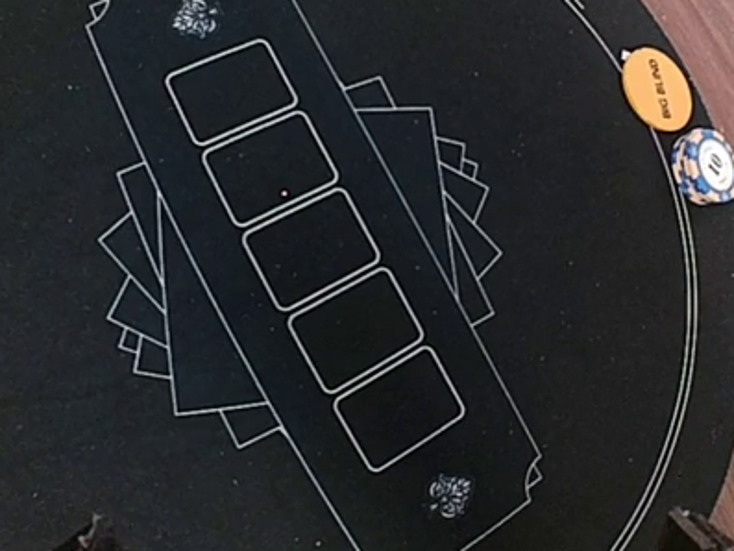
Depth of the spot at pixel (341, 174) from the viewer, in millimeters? Approximately 247 millimeters.
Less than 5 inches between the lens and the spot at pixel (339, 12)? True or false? False.
